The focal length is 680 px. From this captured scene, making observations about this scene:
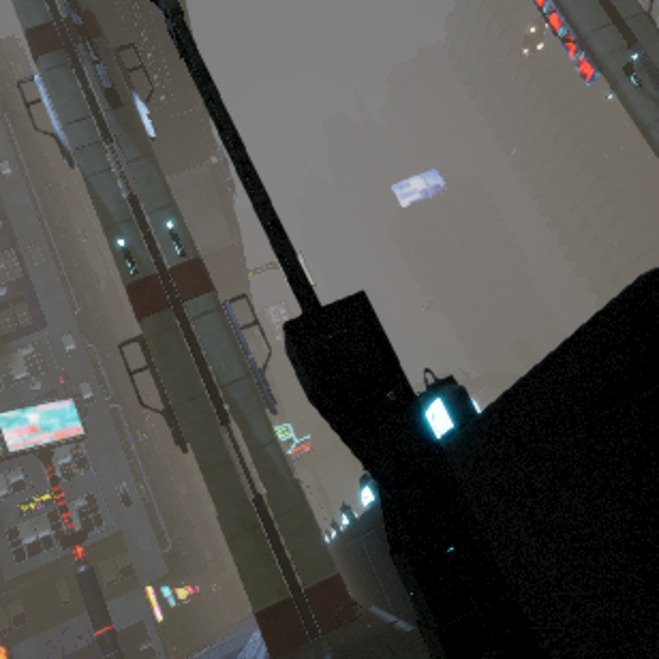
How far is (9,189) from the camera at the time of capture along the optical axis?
40893 mm

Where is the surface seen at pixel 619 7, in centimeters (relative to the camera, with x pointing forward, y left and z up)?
(2214, -920, 1014)

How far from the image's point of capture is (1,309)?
3912cm

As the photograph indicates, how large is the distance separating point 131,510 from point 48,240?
55.3 feet

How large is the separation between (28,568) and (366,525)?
90.5 feet

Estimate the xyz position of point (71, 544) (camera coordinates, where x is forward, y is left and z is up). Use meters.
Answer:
(26.58, 10.13, -8.53)

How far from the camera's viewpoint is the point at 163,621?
37285mm

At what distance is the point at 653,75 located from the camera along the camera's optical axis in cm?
2139

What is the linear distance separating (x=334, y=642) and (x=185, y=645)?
28512 millimetres

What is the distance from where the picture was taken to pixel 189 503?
5902 centimetres

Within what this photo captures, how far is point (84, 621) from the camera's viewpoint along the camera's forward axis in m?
33.2

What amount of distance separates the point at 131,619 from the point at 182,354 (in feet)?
70.8

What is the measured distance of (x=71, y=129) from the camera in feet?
65.1

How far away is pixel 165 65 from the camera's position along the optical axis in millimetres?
37906

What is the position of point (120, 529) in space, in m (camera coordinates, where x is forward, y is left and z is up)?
(34.69, 10.69, -10.35)

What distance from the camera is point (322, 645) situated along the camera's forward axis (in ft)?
46.2
